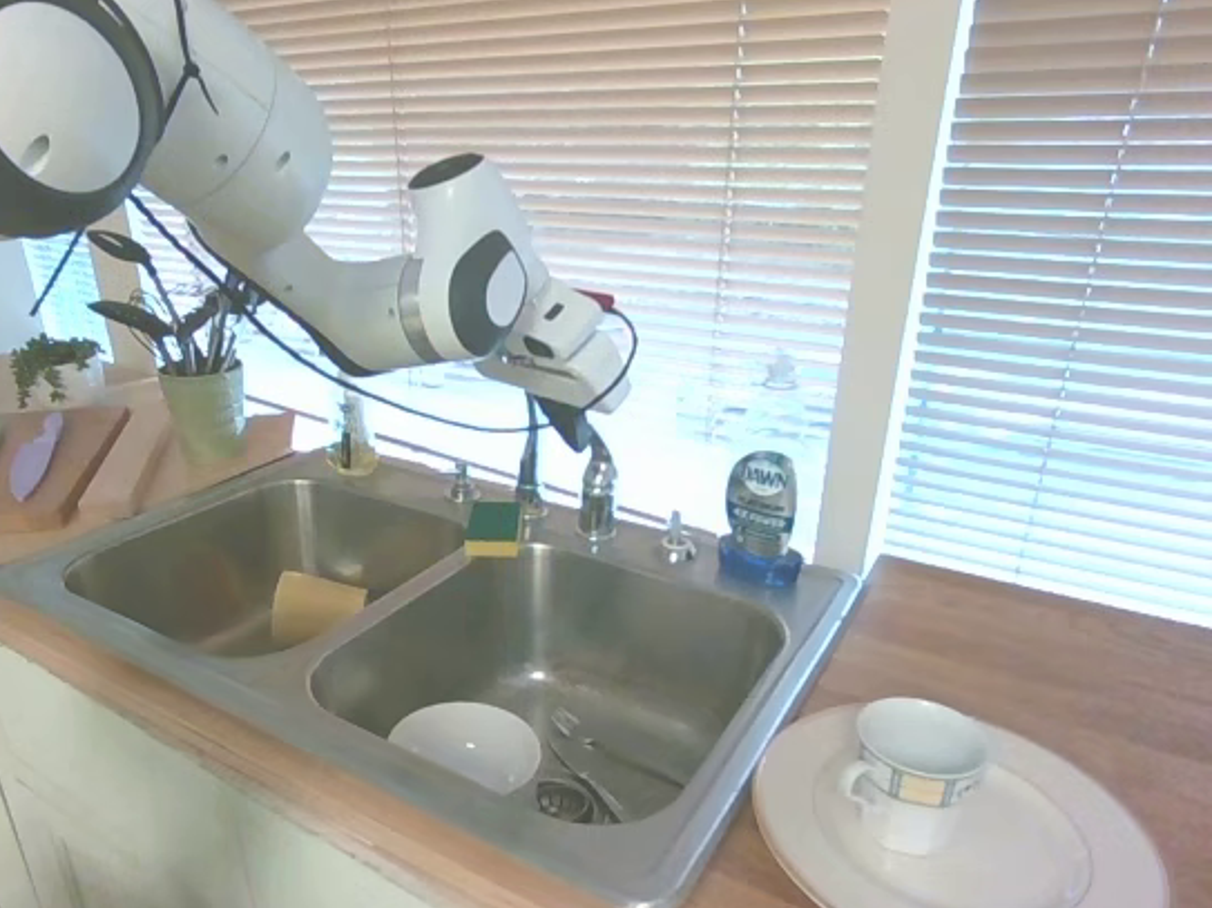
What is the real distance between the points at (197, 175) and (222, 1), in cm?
8.9
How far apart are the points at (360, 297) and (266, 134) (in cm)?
23.6
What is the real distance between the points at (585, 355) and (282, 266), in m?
0.277
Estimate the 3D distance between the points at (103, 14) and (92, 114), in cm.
4.6
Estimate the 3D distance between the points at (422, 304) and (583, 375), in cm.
17.2
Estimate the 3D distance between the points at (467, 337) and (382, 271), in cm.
9.7
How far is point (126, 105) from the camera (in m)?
0.362
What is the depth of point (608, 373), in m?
0.802
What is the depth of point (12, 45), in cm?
32.6
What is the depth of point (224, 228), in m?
0.542
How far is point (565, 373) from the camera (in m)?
0.826
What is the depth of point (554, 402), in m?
0.900
